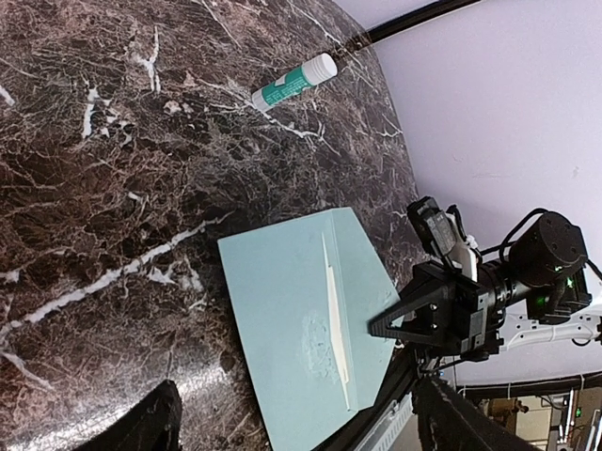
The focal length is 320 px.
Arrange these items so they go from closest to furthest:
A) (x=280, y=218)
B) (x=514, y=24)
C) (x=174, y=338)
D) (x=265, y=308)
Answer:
(x=174, y=338), (x=265, y=308), (x=280, y=218), (x=514, y=24)

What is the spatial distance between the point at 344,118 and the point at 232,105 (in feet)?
0.77

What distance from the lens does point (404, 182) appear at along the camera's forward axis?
0.64 metres

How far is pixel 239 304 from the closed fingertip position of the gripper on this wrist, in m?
0.13

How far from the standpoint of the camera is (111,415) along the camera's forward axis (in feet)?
0.49

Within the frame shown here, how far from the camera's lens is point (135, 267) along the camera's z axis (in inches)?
7.35

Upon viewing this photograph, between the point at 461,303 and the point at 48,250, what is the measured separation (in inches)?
12.65

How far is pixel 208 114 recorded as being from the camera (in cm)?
25.9

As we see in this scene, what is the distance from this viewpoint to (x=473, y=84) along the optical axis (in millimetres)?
658

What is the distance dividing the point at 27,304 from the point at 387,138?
2.049 ft

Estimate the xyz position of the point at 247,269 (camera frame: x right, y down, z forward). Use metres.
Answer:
(-0.032, 0.030, 0.224)

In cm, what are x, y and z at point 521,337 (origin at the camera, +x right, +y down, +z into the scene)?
(39.3, 19.1, 43.7)

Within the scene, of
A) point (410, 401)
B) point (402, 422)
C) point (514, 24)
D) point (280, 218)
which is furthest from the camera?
point (514, 24)

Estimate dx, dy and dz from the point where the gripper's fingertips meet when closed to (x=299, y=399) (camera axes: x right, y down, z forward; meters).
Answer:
(0.003, 0.094, 0.156)

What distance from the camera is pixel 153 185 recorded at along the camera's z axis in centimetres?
20.8

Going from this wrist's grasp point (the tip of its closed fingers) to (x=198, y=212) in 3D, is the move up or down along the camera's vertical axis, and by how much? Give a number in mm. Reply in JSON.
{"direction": "up", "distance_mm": 64}

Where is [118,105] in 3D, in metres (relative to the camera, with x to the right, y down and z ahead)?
(-0.122, -0.085, 0.193)

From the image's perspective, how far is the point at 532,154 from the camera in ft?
1.94

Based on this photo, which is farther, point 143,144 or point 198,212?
point 198,212

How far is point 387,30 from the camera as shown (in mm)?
755

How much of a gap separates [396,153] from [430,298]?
1.431 ft

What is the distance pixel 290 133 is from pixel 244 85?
7.6 cm

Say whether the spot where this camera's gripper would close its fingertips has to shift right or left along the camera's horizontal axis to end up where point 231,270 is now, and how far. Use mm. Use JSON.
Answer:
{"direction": "left", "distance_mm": 45}

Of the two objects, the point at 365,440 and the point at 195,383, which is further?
the point at 365,440

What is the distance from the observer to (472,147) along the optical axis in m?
0.68

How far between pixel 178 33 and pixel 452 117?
0.69 metres
